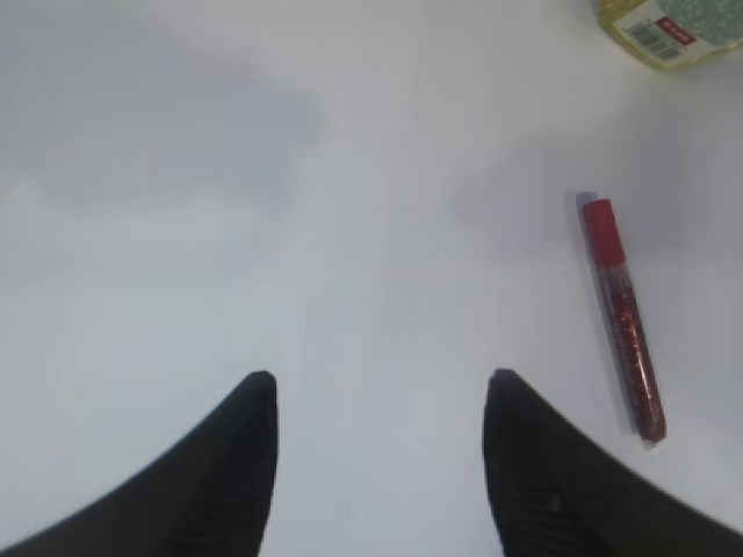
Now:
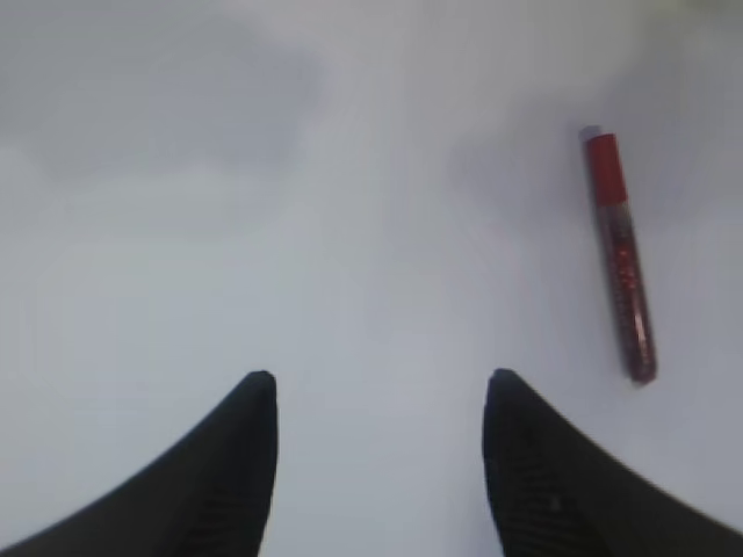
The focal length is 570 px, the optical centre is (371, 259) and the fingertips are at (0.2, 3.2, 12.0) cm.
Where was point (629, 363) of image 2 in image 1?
[638, 421]
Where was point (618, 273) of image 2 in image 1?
[621, 332]
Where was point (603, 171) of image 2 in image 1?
[600, 234]
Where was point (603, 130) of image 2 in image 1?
[599, 195]
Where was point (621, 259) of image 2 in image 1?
[623, 319]
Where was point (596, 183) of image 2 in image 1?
[594, 245]
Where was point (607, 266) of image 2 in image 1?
[609, 324]
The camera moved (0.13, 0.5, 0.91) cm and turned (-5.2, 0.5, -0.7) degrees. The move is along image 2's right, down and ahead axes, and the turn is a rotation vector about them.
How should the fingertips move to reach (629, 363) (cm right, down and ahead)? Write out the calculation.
In image 1: (638, 421)
Lens distortion: small
With the camera's turn undone = (638, 421) rotated by (5.2, -0.5, 0.7) degrees = (625, 369)
Disparity in y = 369 - 363 = 6 px, too small to triangulate
Depth by eye ≈ 29.0 cm
Right of the camera = (x - centre x) × depth / focal length = (629 - 371) × 29.0 / 570 = 13.1 cm
Down from the camera = (y - centre y) × depth / focal length = (363 - 259) × 29.0 / 570 = 5.3 cm
Offset = (right, down, depth) - fingertips = (13.1, 5.3, 29.0) - (0.2, 3.2, 12.0) = (12.9, 2.1, 17.0) cm
Between the fingers? no
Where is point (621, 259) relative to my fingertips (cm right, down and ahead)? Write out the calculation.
In image 1: (623, 319)
Lens distortion: small, but the point shifts too little to triangulate reliably
Depth by eye ≈ 27.7 cm
Right of the camera = (x - centre x) × depth / focal length = (621 - 371) × 27.7 / 570 = 12.1 cm
Down from the camera = (y - centre y) × depth / focal length = (259 - 259) × 27.7 / 570 = 0.0 cm
Offset = (right, down, depth) - fingertips = (12.1, 0.0, 27.7) - (0.2, 3.2, 12.0) = (11.9, -3.2, 15.7) cm
Between the fingers? no
